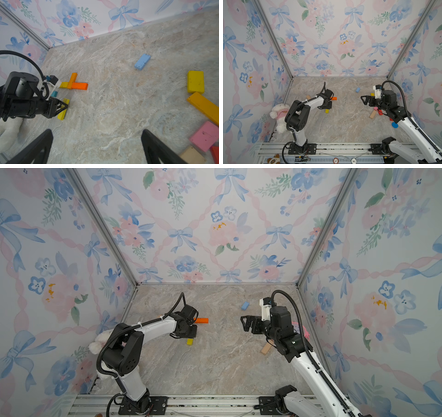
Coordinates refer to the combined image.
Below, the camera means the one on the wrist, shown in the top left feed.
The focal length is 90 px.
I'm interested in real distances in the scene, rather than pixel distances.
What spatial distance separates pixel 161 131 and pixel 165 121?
0.030m

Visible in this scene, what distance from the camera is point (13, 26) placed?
55.8cm

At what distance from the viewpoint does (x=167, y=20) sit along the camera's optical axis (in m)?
0.444

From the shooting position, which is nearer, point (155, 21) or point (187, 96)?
point (187, 96)

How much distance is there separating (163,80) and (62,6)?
0.594m

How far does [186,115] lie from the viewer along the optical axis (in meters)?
0.285

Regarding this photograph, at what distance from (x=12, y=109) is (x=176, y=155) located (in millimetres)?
349

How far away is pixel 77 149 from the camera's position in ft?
1.073

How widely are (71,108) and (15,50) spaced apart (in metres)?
0.604

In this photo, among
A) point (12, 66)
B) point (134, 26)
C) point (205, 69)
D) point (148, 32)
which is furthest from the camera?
point (12, 66)

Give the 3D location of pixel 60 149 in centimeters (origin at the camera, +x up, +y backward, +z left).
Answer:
(-25.3, -34.6, 19.8)

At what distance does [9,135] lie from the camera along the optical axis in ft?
1.224

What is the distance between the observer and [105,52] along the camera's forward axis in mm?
489

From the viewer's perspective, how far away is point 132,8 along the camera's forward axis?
44.0cm

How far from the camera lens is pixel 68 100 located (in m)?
0.424

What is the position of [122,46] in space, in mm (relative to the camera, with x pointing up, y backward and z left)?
(163, -468, -58)

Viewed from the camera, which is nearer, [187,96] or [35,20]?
[187,96]
